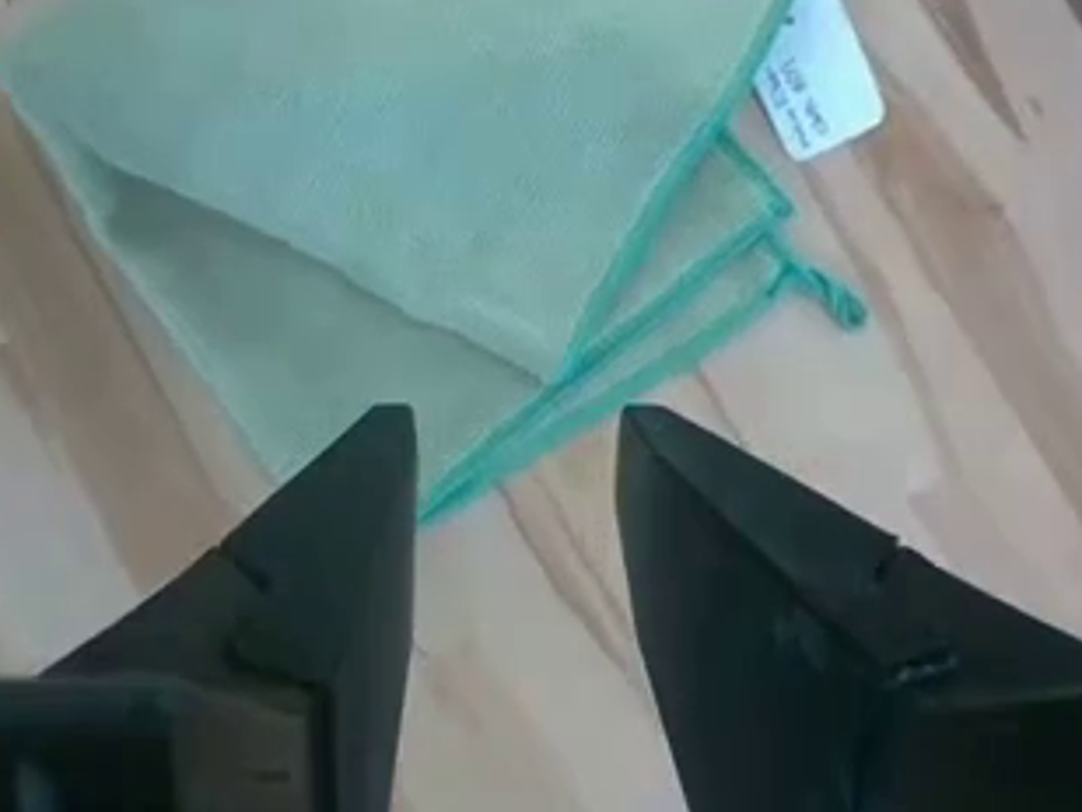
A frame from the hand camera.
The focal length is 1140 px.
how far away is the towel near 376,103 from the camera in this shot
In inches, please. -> 14.2 in.
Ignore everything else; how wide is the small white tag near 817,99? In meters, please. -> 0.036 m.
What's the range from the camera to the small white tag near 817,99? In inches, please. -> 14.3 in.
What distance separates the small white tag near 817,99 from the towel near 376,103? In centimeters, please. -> 14.1 cm.
